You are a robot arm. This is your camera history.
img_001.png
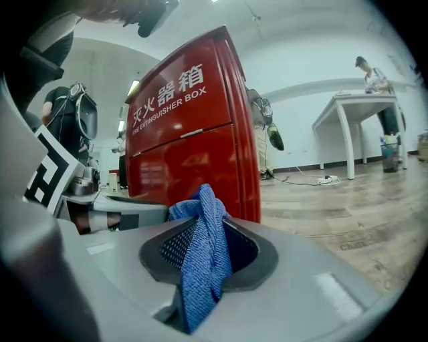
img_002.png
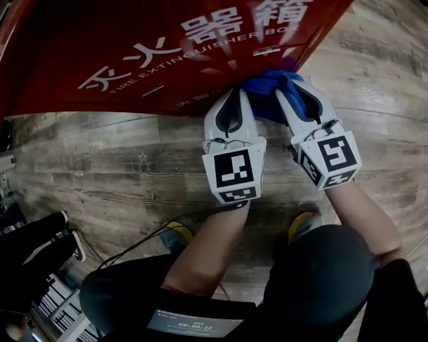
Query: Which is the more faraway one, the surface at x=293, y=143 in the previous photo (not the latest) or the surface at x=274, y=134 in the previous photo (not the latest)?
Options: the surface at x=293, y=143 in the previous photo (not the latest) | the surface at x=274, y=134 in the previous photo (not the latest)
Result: the surface at x=293, y=143 in the previous photo (not the latest)
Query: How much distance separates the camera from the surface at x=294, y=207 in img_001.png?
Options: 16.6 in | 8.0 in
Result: 16.6 in
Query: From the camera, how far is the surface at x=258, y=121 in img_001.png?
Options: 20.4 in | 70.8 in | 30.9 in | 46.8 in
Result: 46.8 in
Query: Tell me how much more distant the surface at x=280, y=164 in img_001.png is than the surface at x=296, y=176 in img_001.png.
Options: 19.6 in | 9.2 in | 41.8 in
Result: 19.6 in
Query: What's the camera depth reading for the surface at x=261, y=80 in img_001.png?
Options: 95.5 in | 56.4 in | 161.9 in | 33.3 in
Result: 56.4 in
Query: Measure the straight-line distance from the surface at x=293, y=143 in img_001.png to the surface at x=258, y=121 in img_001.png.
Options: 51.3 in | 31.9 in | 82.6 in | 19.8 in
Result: 31.9 in
